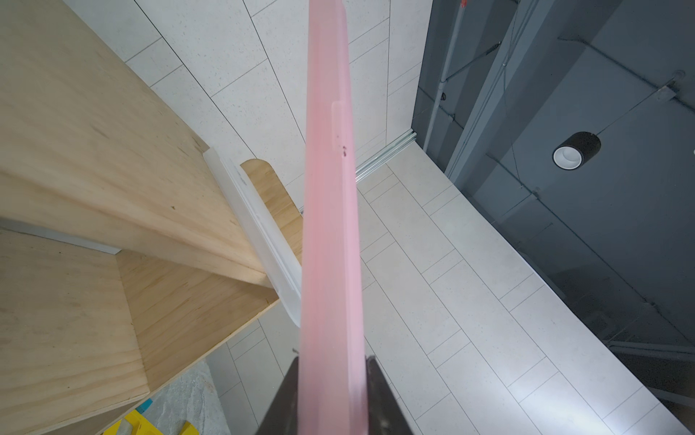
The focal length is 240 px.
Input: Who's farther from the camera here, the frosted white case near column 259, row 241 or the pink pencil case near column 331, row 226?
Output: the frosted white case
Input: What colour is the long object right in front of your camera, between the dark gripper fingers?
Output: The long object is light pink.
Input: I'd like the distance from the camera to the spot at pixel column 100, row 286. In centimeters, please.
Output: about 33.1 centimeters
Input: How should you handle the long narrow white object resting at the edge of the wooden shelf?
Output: Grip it gently across its narrow sides.
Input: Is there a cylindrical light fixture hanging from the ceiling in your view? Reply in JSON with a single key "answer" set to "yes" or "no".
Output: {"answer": "yes"}
